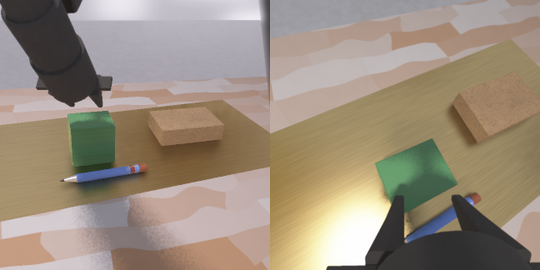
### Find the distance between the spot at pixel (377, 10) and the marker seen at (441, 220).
154cm

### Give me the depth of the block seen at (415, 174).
16cm

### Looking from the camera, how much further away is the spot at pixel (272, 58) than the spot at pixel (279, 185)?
7cm

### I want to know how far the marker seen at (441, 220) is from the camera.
20cm

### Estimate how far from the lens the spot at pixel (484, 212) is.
22cm

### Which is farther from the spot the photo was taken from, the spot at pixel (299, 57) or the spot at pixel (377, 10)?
the spot at pixel (377, 10)

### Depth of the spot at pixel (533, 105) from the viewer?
26cm

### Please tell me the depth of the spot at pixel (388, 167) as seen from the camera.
16cm

